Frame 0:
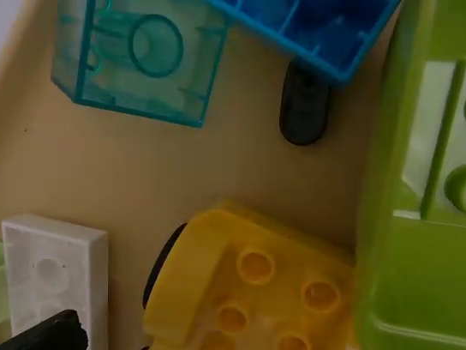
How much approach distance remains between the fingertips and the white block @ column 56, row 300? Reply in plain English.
The remaining forward travel before the fingers are even with the white block @ column 56, row 300 is 1.5 centimetres.
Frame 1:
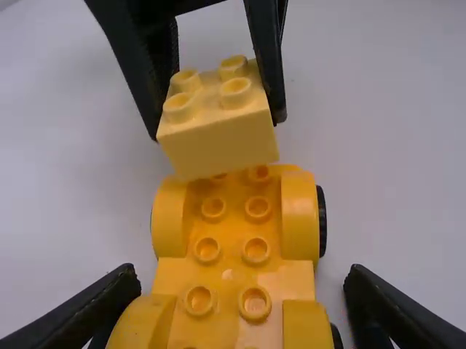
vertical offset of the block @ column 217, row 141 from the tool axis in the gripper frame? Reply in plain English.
In the eye-in-hand camera, the up/down gap between the gripper's aim and the block @ column 217, row 141 is 4.6 centimetres up.
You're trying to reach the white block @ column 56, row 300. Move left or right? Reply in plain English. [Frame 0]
In the photo, the white block @ column 56, row 300 is found to the left of the gripper.
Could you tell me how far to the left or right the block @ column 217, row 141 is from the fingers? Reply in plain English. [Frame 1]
The side offset from the fingertips to the block @ column 217, row 141 works out to 0.7 centimetres to the left.
